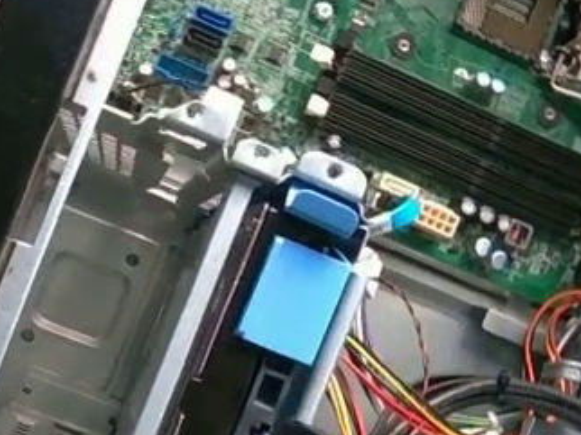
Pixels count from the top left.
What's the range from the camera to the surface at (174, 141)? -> The camera is 19.1 cm from the surface at (174, 141).
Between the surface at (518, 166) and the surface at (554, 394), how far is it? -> Somewhere around 10.6 cm.
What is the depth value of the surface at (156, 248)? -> I'd estimate 32.0 cm.
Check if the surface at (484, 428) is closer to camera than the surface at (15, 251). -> no
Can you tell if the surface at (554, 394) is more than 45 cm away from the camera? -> no
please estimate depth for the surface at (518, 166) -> I'd say 34.3 cm.
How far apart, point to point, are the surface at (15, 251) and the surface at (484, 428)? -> About 24.3 cm, straight-line.
